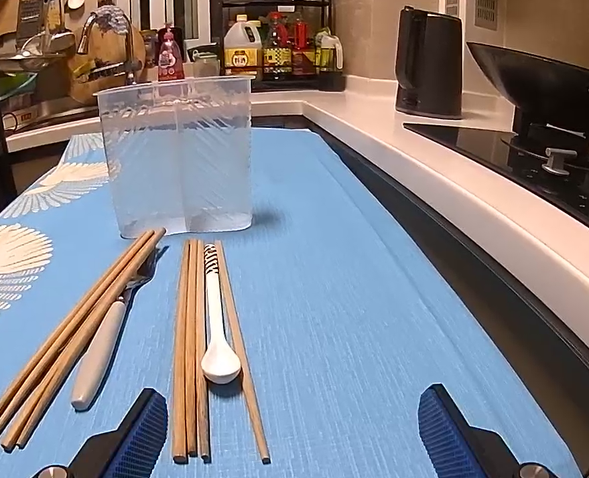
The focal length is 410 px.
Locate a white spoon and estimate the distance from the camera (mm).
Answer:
[216,335], 252 mm

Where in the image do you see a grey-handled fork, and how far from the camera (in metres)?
(98, 361), 0.217 metres

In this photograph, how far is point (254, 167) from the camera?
60.3 cm

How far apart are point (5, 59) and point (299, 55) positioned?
1019 millimetres

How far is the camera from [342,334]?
0.858 ft

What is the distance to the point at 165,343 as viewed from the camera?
0.25 m

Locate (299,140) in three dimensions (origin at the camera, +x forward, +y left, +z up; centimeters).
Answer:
(76.3, -1.0, 18.6)

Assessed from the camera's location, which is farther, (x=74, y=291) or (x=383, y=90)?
(x=383, y=90)

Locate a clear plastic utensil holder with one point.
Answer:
[179, 161]

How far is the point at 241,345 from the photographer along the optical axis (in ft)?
0.82

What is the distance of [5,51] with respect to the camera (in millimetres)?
1211

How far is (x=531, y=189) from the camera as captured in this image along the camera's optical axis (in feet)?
1.27

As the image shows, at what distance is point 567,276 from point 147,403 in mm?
264

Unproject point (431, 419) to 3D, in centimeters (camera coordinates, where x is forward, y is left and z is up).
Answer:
(10.3, -3.9, -5.0)

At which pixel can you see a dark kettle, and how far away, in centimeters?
(430, 63), 79.2 centimeters

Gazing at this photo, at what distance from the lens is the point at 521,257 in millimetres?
283

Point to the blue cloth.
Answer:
(346, 288)

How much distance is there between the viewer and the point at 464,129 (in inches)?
26.79

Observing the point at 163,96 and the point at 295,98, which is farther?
the point at 295,98

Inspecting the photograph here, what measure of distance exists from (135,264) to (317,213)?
20.7 cm

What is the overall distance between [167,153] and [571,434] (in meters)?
0.41

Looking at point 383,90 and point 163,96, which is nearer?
point 163,96
